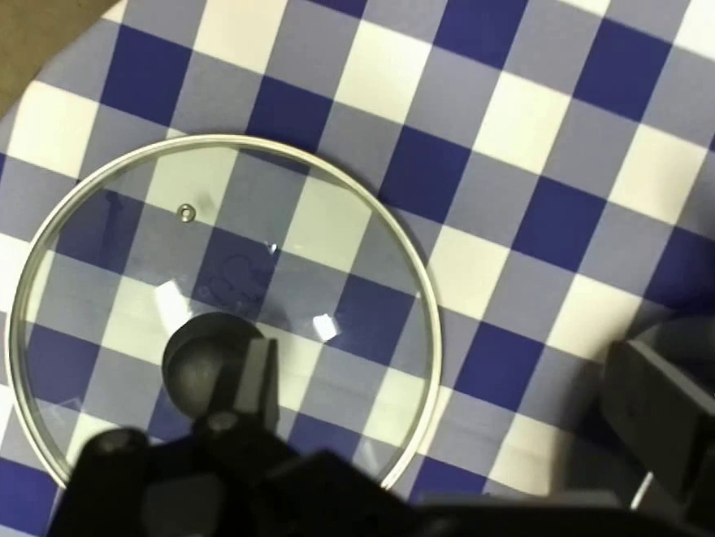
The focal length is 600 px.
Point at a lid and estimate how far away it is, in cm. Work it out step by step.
Position in the image: (218, 222)
Endpoints: (12, 309), (437, 311)
Span in pixels = √((437 - 12)² + (311 - 309)²) = 425 px
Actual span ≈ 24.2 cm
Distance = focal length · actual span / span in pixels = 600 · 24.2 / 425 = 34.2 cm
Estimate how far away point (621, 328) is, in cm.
33.9
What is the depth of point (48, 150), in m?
0.329
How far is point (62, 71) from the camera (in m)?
0.322
